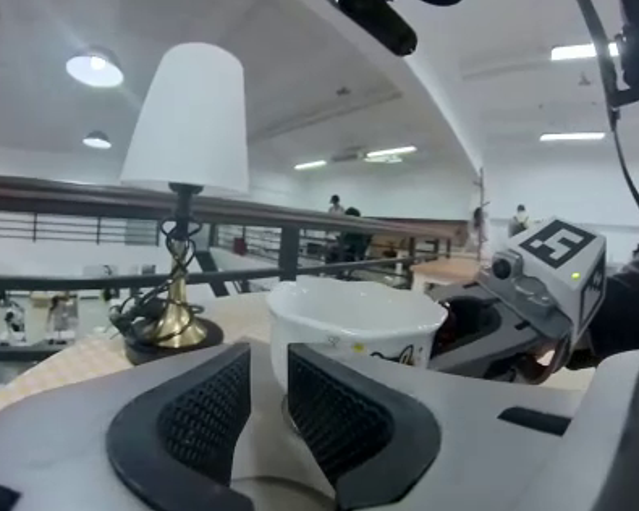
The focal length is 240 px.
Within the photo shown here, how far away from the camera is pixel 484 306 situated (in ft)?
0.67

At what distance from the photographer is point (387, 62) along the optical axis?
4.362 ft

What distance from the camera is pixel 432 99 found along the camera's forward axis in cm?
168.7

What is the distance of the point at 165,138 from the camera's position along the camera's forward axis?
0.17 meters

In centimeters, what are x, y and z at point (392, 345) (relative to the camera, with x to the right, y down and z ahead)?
(4.3, 5.2, 14.1)

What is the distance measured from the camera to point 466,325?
0.20 m

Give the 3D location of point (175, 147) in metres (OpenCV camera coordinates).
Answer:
(-0.123, -0.093, 0.174)

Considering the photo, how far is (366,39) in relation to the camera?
3.722 feet

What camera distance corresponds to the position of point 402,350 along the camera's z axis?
0.471 feet

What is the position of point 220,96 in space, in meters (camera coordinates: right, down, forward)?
(-0.090, -0.154, 0.192)

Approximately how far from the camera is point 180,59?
17.0 cm

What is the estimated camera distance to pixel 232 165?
206 millimetres
